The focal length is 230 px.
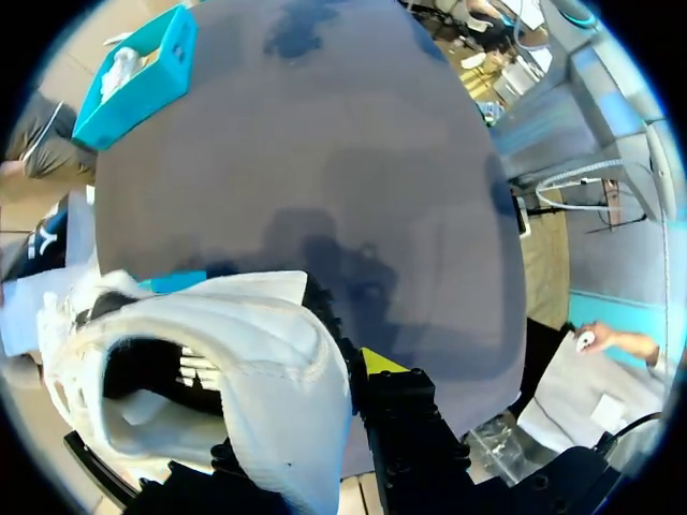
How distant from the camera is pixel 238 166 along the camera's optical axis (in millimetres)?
336

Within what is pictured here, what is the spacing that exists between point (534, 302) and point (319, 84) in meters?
1.943

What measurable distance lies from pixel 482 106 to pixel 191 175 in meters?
1.294

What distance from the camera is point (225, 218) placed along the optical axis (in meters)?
0.339

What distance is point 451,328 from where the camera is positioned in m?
0.393

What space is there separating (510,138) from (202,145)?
0.895m

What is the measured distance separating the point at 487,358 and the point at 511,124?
75.4 centimetres

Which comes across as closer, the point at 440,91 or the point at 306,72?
the point at 306,72

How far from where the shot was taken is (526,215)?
0.859 meters

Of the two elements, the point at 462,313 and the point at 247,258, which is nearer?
the point at 247,258

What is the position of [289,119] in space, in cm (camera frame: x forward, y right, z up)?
(34.0, -9.4, 25.5)

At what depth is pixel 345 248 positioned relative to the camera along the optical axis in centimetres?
36.3

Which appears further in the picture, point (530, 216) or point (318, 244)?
point (530, 216)

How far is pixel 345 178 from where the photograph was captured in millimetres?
356

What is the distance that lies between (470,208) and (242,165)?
429mm

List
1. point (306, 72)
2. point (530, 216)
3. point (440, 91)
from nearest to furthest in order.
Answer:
1. point (306, 72)
2. point (440, 91)
3. point (530, 216)

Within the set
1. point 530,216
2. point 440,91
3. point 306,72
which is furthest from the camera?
point 530,216

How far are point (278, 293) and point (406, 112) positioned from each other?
42.9cm

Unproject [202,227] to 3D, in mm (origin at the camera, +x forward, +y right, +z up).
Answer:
(335, -240, 60)

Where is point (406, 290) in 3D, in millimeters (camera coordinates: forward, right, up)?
(378, 111, -47)

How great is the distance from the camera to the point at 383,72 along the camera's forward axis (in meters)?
0.350

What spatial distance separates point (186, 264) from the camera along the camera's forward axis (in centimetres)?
33.5

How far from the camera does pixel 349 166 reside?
1.168 feet
